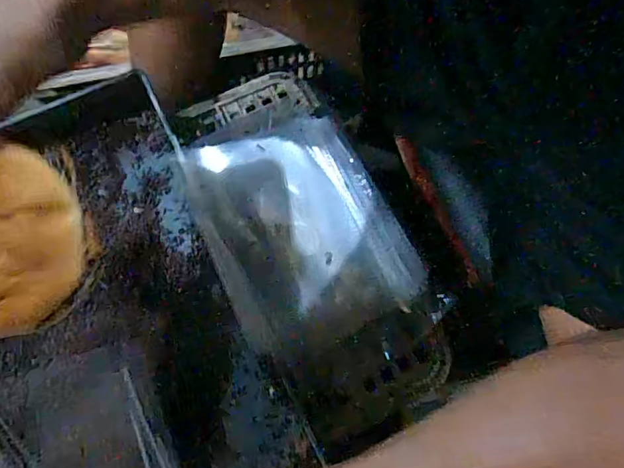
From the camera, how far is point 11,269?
0.29 meters

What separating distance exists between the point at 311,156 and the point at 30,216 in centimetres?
27.5

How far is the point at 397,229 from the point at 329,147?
0.11 meters

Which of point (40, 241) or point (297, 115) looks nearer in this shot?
point (40, 241)

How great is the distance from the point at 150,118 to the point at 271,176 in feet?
0.53

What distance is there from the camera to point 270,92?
1.828 feet

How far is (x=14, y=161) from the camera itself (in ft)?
0.94

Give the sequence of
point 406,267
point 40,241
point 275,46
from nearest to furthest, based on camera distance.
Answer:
point 40,241
point 406,267
point 275,46

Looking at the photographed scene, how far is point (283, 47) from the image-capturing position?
655mm

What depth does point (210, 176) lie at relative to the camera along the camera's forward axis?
0.48 m

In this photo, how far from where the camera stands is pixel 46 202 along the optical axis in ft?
0.97

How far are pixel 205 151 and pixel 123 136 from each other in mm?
116

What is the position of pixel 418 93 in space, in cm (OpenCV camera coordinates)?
(10.7, -14.1, 47.7)

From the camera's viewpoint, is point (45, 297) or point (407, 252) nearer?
point (45, 297)

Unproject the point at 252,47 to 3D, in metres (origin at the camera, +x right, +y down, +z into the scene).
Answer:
(-0.080, -0.250, 0.634)

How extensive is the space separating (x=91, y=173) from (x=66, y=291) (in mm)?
248

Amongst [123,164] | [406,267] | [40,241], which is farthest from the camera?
[123,164]

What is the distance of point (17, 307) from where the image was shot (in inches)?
11.46

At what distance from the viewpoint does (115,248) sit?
49.5cm

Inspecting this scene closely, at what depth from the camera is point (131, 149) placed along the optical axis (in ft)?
1.72

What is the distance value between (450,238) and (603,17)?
0.22 meters

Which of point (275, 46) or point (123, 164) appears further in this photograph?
point (275, 46)

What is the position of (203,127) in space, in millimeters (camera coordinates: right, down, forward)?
(-125, -123, 544)
